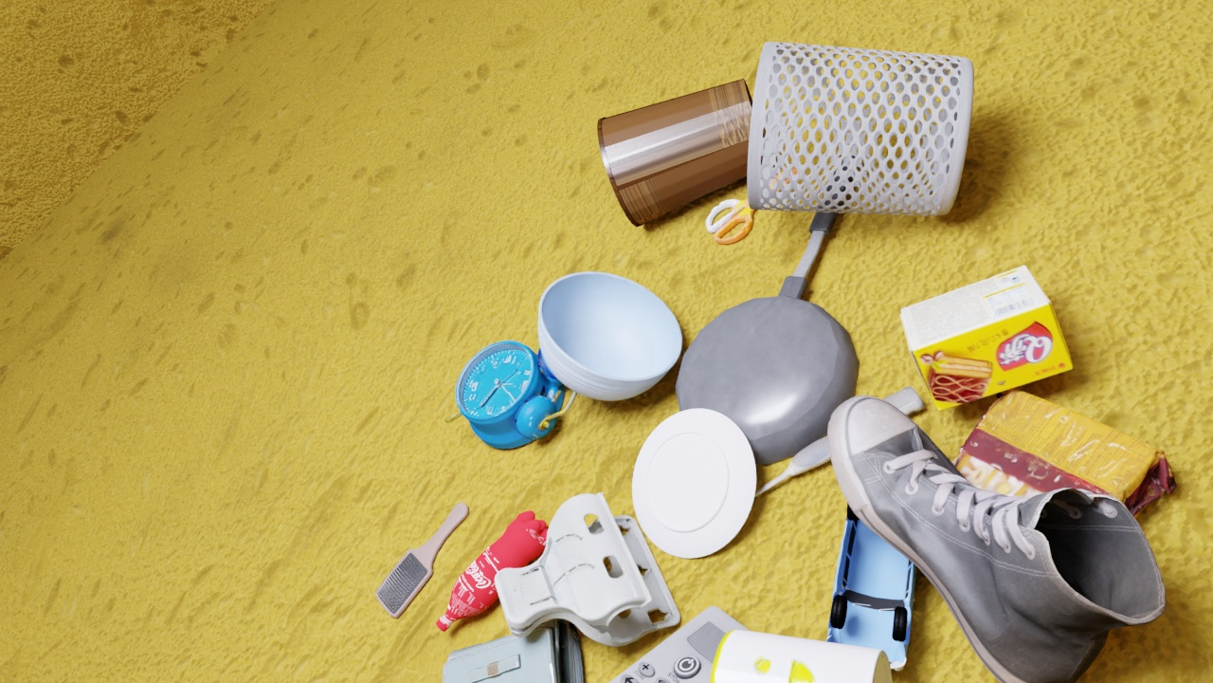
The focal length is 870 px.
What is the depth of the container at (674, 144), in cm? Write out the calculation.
Opposite edges: (601, 155), (750, 113)
True size across the line of sight ≈ 17.8 cm
Size in pixels = √((750 - 601)² + (155 - 113)²) = 155 px
Distance = focal length · true size / size in pixels = 870 · 17.8 / 155 = 99.9 cm
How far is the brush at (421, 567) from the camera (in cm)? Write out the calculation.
Opposite edges: (466, 504), (384, 609)
True size across the line of sight ≈ 14.1 cm
Size in pixels = √((466 - 384)² + (609 - 504)²) = 133 px
Distance = focal length · true size / size in pixels = 870 · 14.1 / 133 = 92.2 cm
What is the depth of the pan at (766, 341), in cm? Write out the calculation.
Opposite edges: (834, 222), (676, 384)
True size across the line of sight ≈ 22.2 cm
Size in pixels = √((834 - 676)² + (384 - 222)²) = 226 px
Distance = focal length · true size / size in pixels = 870 · 22.2 / 226 = 85.5 cm
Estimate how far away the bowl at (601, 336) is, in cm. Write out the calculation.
Opposite edges: (538, 336), (682, 336)
True size across the line of sight ≈ 14.9 cm
Size in pixels = 682 - 538 = 144 px
Distance = focal length · true size / size in pixels = 870 · 14.9 / 144 = 90.0 cm
